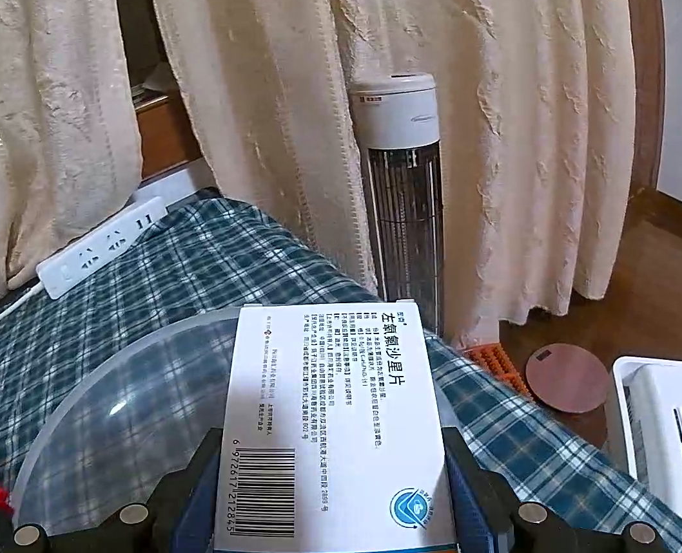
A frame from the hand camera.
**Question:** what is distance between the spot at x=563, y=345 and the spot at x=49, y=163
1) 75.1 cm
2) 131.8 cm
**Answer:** 2) 131.8 cm

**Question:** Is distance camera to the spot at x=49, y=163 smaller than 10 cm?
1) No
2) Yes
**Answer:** 1) No

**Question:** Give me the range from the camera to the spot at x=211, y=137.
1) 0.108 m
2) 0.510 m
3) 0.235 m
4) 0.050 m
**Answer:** 2) 0.510 m

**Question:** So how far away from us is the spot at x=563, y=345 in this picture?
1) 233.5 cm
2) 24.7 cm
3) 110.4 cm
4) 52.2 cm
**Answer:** 3) 110.4 cm

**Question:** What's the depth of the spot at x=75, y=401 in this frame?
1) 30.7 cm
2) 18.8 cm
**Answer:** 2) 18.8 cm

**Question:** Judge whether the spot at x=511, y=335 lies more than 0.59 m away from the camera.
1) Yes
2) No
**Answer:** 1) Yes

